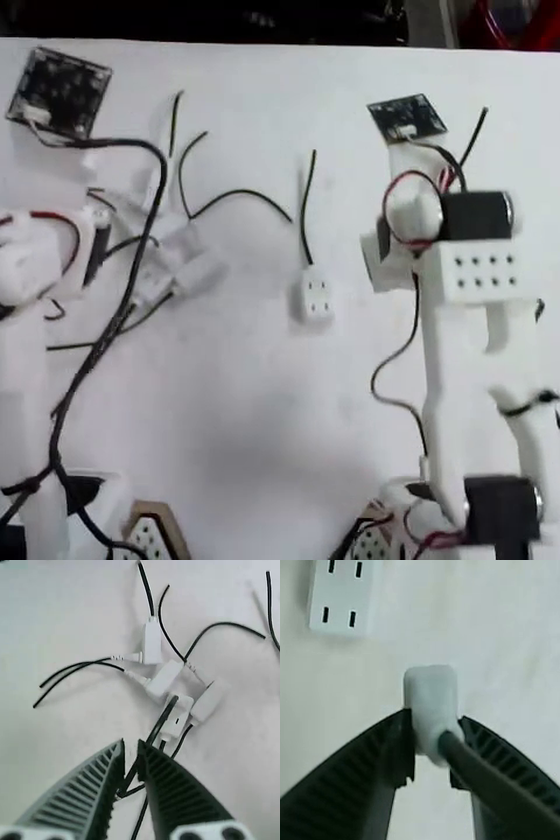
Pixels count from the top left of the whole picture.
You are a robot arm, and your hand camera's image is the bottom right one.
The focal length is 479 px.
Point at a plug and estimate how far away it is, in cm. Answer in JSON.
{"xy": [429, 694], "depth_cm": 13.6}
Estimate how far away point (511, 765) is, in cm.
11.2
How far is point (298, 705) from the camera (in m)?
0.243
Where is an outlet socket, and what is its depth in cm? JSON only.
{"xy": [338, 579], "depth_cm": 22.7}
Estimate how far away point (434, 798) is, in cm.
25.4
